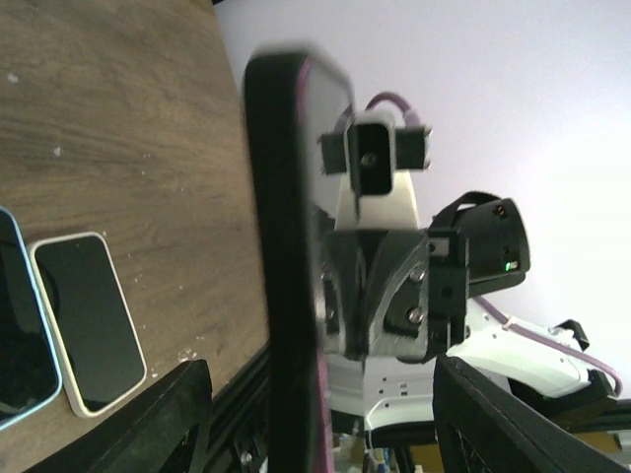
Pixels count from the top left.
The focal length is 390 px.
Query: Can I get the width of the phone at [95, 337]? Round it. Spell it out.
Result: seven centimetres
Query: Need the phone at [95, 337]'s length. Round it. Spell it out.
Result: fifteen centimetres
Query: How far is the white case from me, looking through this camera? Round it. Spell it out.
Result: thirty centimetres
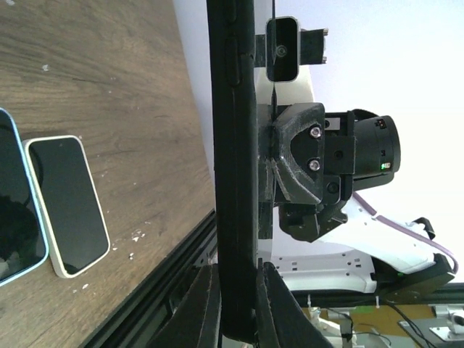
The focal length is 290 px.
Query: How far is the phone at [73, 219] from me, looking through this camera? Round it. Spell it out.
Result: thirty-one centimetres
